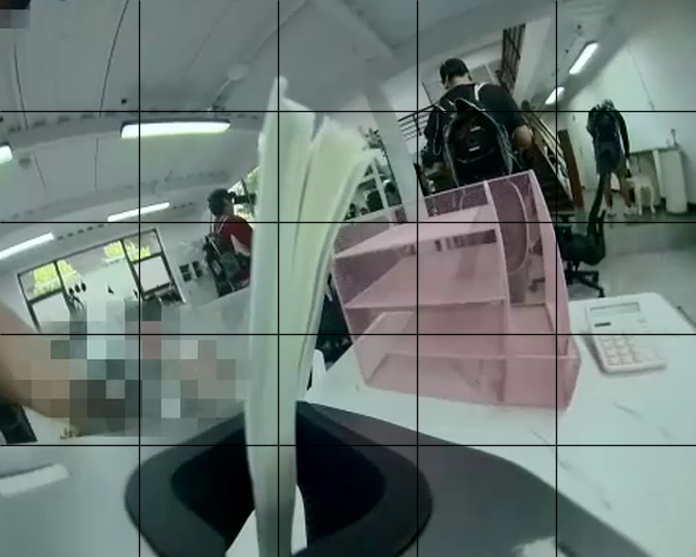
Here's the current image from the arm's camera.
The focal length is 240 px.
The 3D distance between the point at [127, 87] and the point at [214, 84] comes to 0.9 m.
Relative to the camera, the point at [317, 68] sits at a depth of 2.4 m.
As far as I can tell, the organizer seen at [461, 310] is 0.3 m from the camera.
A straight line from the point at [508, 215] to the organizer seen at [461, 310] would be 0.3 m long.
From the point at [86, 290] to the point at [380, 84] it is 6.9 m.
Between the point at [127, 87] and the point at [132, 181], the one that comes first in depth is the point at [127, 87].
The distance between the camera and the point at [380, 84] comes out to 2.6 m.
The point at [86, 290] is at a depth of 3.4 m.
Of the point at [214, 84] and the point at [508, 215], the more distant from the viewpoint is the point at [214, 84].
